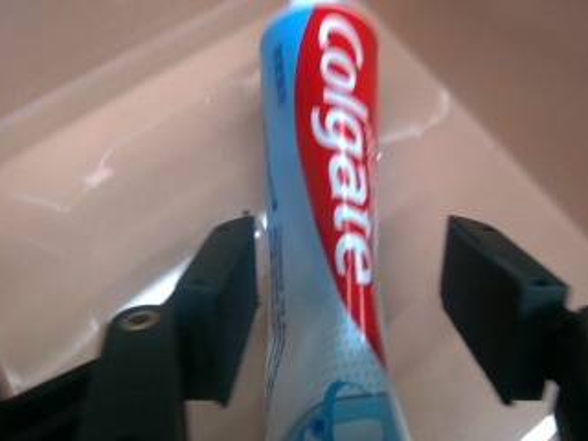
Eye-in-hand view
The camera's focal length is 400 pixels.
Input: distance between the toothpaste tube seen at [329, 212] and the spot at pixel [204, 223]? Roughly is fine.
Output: 59 mm
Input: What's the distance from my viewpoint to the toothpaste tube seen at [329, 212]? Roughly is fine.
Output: 95 mm
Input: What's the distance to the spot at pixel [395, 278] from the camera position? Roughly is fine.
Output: 130 mm
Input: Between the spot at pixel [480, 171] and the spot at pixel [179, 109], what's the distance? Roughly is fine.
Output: 112 mm
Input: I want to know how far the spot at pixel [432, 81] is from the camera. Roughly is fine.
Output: 148 mm
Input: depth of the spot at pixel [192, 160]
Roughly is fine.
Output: 145 mm
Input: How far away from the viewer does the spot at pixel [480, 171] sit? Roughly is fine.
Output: 138 mm
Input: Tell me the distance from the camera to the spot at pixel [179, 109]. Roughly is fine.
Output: 151 mm
